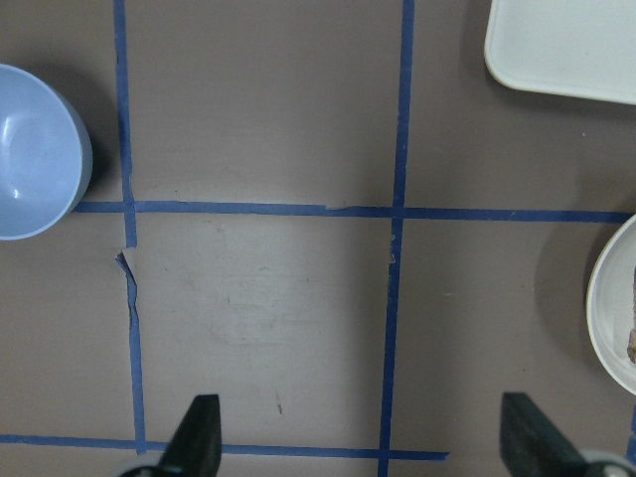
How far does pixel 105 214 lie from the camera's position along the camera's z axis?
1.363ft

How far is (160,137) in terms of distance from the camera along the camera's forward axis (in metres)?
0.402

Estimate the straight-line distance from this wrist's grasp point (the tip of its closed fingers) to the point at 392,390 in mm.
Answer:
297

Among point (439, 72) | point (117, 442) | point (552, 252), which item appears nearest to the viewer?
point (439, 72)

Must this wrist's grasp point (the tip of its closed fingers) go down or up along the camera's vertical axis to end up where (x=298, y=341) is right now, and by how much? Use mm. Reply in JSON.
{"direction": "down", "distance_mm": 37}

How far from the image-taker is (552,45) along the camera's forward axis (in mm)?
378

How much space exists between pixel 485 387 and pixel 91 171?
0.405 m

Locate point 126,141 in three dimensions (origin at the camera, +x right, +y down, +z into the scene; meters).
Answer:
(-0.170, -0.086, 0.403)

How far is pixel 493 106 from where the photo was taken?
390mm

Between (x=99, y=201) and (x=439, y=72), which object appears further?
(x=99, y=201)

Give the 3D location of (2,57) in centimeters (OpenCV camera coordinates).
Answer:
(-27.4, -15.8, 39.4)

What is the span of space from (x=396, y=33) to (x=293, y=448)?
0.393 m

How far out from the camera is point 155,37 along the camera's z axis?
387 millimetres

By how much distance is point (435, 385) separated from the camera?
438 millimetres

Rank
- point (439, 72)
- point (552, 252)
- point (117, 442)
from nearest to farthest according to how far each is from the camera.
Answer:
point (439, 72)
point (552, 252)
point (117, 442)

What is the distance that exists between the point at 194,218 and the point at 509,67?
0.980 ft

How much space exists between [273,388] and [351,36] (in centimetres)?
32.5

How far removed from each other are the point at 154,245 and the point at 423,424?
30.6cm

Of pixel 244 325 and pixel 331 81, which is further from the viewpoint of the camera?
pixel 244 325

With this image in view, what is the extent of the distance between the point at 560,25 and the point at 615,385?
1.078 ft

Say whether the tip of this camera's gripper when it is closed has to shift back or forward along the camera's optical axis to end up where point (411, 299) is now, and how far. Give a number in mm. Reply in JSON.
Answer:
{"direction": "forward", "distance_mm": 263}

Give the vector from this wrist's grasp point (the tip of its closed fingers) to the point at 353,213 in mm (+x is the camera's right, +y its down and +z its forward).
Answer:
(17, -82, 250)

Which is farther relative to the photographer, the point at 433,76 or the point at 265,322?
the point at 265,322

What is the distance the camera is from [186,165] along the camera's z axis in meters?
0.406

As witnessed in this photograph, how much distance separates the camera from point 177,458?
11.2 cm

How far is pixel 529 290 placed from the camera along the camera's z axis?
41.9 cm

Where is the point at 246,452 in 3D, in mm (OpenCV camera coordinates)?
(-73, 210, 455)
